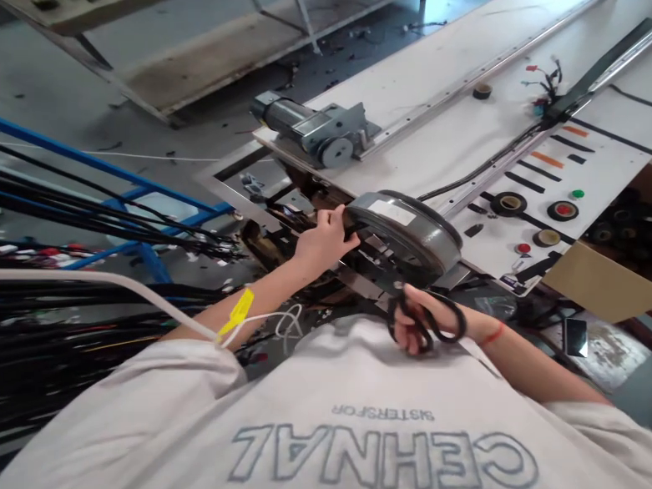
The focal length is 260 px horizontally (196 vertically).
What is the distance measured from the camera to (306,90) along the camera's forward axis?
2063 mm

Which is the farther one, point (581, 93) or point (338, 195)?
point (338, 195)

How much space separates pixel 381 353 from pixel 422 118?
0.69m

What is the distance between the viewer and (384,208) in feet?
1.20

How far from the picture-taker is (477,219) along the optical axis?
0.51 m

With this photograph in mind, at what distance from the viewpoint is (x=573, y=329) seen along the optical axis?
832 mm

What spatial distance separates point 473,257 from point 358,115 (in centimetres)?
48.0

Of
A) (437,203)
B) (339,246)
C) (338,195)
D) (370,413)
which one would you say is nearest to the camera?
(370,413)

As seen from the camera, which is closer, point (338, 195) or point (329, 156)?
point (329, 156)

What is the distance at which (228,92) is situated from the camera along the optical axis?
2.02 metres

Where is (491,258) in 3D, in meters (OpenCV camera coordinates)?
(0.332, 0.038, 0.473)

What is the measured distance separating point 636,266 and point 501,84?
2.928 ft

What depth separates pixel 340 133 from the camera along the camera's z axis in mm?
573

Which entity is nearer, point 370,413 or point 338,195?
point 370,413

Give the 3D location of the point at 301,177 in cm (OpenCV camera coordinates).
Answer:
(-6.7, -27.3, 86.3)

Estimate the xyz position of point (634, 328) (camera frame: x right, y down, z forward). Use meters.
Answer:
(1.178, 0.439, 0.763)

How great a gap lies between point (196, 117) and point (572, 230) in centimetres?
239.4

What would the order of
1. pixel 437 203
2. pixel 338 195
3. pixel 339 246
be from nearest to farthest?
pixel 339 246, pixel 437 203, pixel 338 195

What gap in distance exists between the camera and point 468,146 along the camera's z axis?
0.57m

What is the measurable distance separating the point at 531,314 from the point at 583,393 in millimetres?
1276

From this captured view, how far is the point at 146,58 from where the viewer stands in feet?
6.22

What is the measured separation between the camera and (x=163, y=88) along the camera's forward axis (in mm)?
1870

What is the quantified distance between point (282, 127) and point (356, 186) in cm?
23.6
